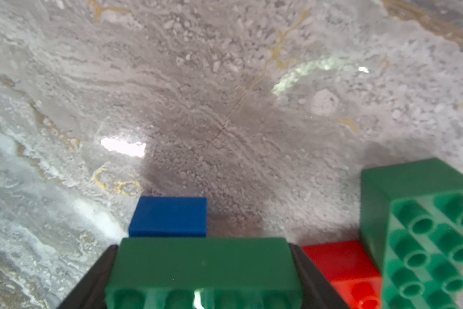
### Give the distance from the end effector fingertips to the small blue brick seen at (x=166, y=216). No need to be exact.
Approximately 2 cm.

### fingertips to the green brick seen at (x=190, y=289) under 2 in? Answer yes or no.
Yes.

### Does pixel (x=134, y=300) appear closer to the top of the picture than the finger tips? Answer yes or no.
No.

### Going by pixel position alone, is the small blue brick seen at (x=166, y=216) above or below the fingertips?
Above.

